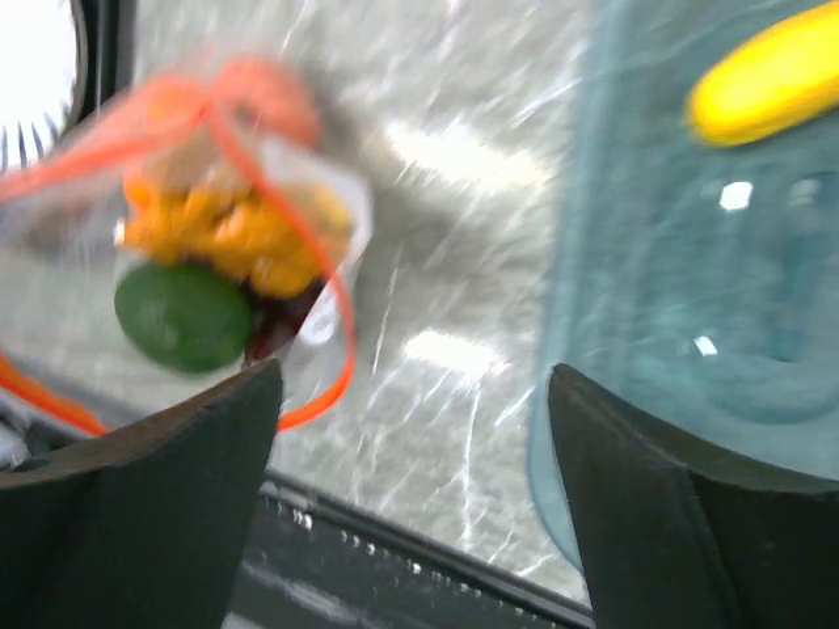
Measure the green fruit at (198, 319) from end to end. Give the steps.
True size ≈ 7.5 cm
Endpoints: (116, 316), (252, 321)
Apparent size = √((252 - 116)² + (321 - 316)²) = 136 px
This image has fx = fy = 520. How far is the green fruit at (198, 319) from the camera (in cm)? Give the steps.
Distance = focal length × true size / apparent size = 520 × 7.5 / 136 = 28.7 cm
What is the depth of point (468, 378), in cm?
36.1
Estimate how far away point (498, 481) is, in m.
0.363
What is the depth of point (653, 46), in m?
0.299
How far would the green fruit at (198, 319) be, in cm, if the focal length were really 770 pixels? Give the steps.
Distance = focal length × true size / apparent size = 770 × 7.5 / 136 = 42.5 cm
